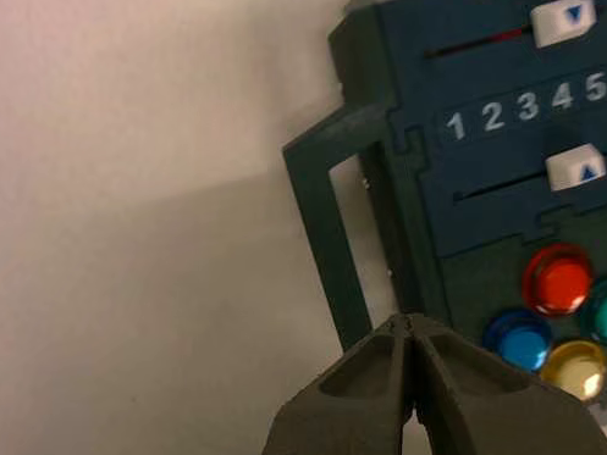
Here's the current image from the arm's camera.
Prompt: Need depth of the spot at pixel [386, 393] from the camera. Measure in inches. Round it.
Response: 3 inches

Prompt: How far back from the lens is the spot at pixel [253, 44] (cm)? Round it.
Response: 28 centimetres

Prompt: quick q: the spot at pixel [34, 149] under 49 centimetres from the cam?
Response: yep

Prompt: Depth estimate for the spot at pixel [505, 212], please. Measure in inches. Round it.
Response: 8 inches

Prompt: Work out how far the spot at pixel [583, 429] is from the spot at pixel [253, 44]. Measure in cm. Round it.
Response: 25 centimetres

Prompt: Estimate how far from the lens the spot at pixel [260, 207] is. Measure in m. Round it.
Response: 0.29 metres

